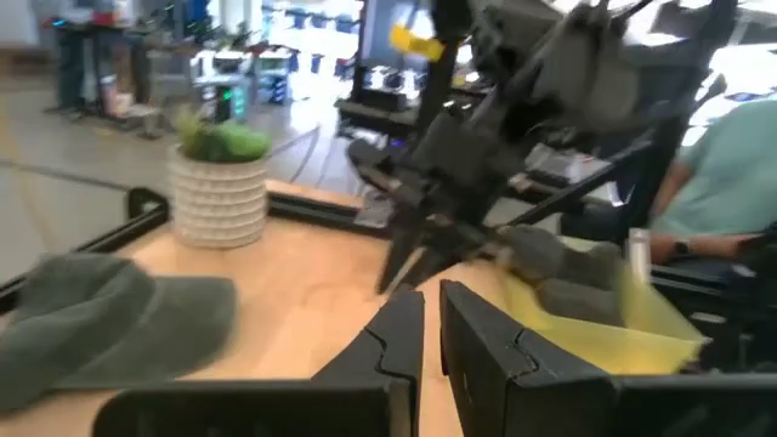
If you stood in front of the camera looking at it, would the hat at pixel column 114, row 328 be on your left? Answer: No
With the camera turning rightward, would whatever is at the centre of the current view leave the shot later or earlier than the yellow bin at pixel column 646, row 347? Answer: Earlier
